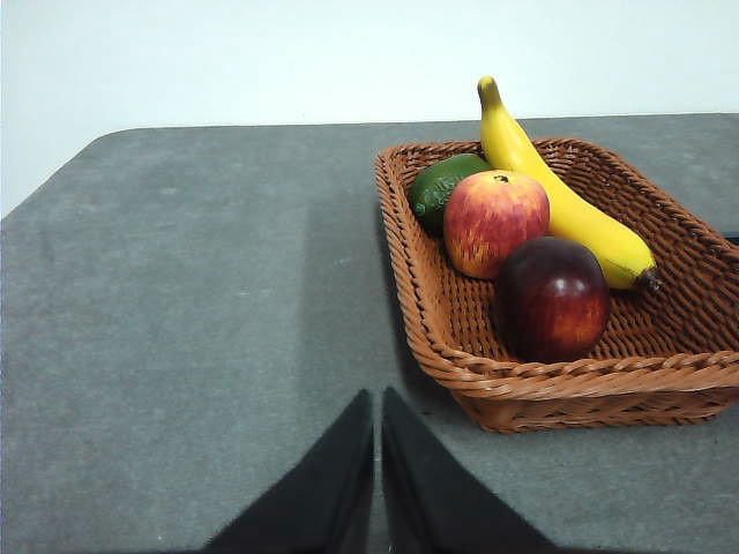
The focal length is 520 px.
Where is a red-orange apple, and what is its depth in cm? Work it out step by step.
Pixel: (497, 210)
Endpoints: (448, 255), (534, 179)
Size in the image = sqrt((534 - 448)**2 + (255 - 179)**2) = 115 px
Actual size ~ 7.5 cm
Distance = focal length * actual size / size in the image = 520 * 7.5 / 115 = 33.9 cm
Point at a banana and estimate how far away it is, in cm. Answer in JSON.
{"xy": [625, 256], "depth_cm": 32.2}
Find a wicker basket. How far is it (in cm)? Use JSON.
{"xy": [663, 366], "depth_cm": 21.8}
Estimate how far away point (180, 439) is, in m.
0.264
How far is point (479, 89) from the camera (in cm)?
40.2
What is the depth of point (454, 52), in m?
0.670
